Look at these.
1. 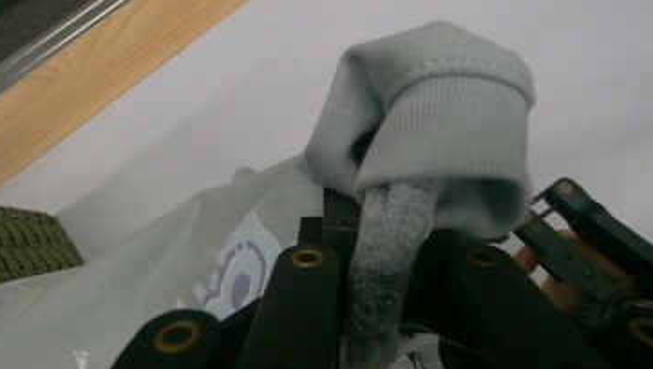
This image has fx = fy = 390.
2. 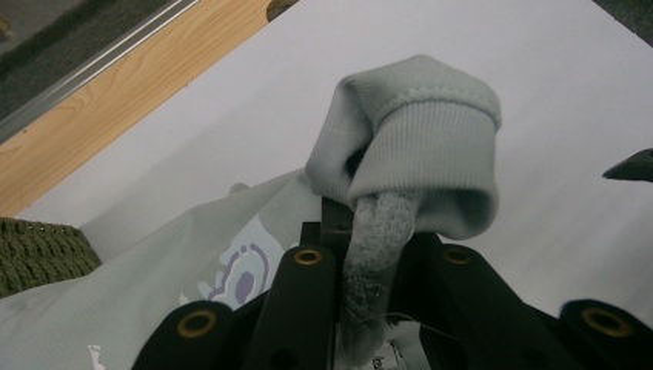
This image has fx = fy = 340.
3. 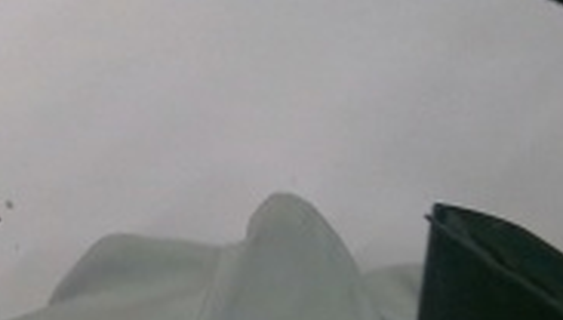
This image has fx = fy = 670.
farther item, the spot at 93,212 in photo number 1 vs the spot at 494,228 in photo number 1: The spot at 93,212 in photo number 1.
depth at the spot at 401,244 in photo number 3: 337 mm.
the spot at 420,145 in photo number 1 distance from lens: 73 mm.
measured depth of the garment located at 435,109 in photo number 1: 73 mm.
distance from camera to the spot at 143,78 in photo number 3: 370 mm.
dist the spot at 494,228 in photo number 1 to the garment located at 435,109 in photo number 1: 32 mm.
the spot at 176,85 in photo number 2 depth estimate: 385 mm.
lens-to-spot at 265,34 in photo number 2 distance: 370 mm.
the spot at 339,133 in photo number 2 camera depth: 94 mm.
